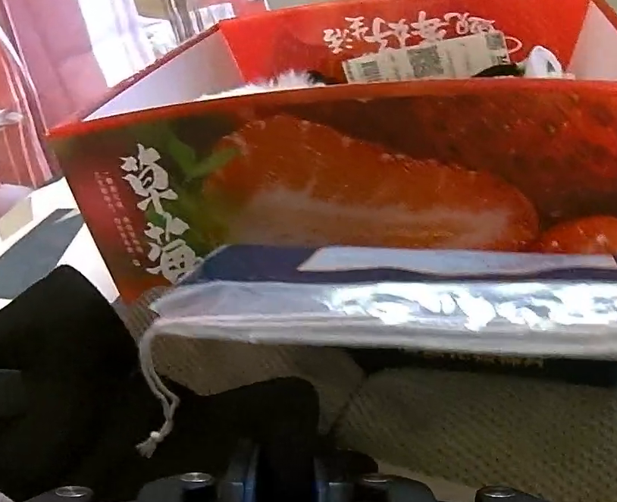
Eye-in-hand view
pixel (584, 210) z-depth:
21.3 centimeters.
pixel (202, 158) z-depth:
26.1 centimeters.
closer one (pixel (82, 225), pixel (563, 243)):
Pixel (563, 243).
